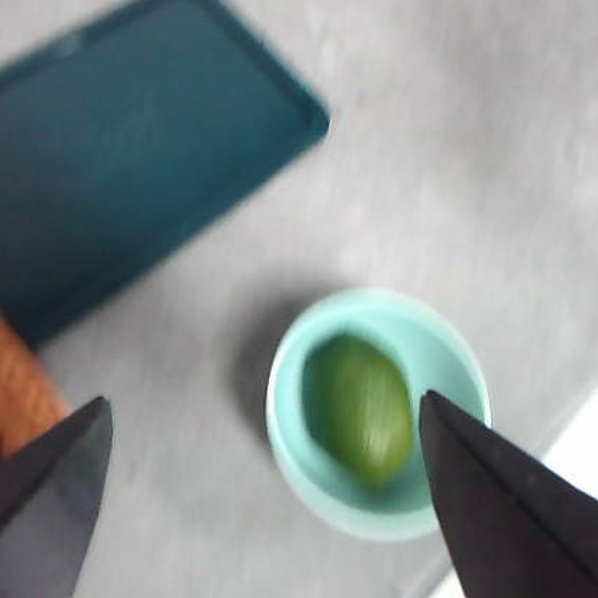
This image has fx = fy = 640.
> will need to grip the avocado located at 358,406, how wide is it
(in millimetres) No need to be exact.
around 78 millimeters
